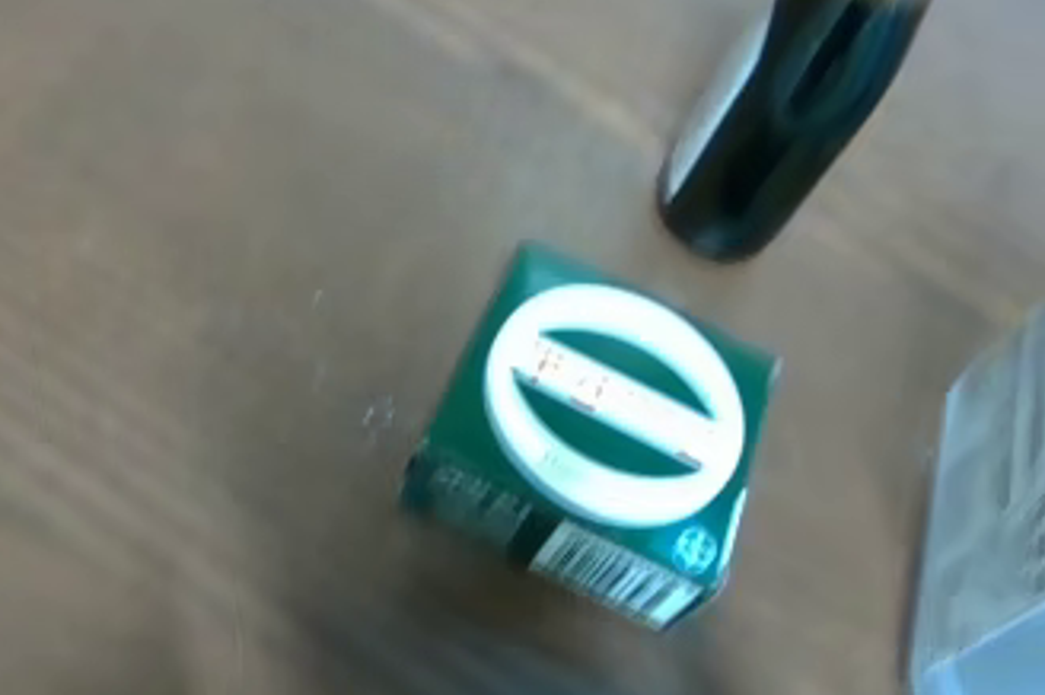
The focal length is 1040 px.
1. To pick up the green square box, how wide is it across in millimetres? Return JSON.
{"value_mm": 63}
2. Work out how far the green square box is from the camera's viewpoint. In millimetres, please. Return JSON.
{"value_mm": 204}
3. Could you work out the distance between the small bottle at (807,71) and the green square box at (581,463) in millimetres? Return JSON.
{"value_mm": 103}
